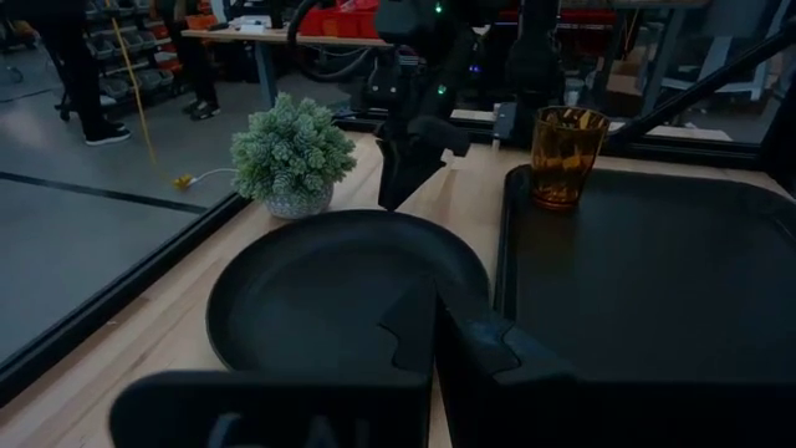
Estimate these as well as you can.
Determine the distance from the round plate located at (307, 288) to the small potted succulent located at (291, 153). (Unit: inches) Round it. Digits only. 6
What's the actual width across the small potted succulent, in inches? Round it. Digits only. 4
